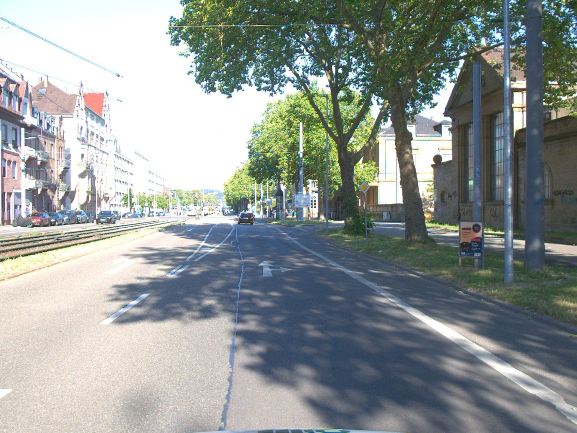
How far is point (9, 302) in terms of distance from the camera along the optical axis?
31.0ft

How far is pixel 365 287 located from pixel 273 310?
3824 mm

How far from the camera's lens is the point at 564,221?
1147 inches

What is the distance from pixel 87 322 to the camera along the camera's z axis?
812 cm

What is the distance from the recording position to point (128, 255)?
64.8ft

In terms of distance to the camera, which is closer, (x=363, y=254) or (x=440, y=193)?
(x=363, y=254)

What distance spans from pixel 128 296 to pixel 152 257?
8910mm

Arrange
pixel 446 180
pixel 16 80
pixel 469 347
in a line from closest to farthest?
pixel 469 347 < pixel 446 180 < pixel 16 80

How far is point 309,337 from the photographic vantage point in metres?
7.34

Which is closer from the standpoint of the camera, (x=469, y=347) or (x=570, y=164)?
(x=469, y=347)

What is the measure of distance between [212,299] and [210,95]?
1545 cm

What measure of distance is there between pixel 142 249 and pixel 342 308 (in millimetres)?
14705

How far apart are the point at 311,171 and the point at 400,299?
6623 cm

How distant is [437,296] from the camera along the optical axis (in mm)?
11656

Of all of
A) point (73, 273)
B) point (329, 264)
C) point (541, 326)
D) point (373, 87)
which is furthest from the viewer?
point (373, 87)

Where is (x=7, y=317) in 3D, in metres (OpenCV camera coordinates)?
(-3.97, 1.36, 8.13)

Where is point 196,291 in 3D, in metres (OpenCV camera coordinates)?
(-1.78, 1.39, 11.30)

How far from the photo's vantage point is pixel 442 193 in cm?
4580

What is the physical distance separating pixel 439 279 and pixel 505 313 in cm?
448

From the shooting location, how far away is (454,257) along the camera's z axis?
713 inches

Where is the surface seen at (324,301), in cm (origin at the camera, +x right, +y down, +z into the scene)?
(64, 145, 1050)

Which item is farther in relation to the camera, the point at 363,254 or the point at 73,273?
the point at 363,254

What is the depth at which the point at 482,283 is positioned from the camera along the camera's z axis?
41.4 feet
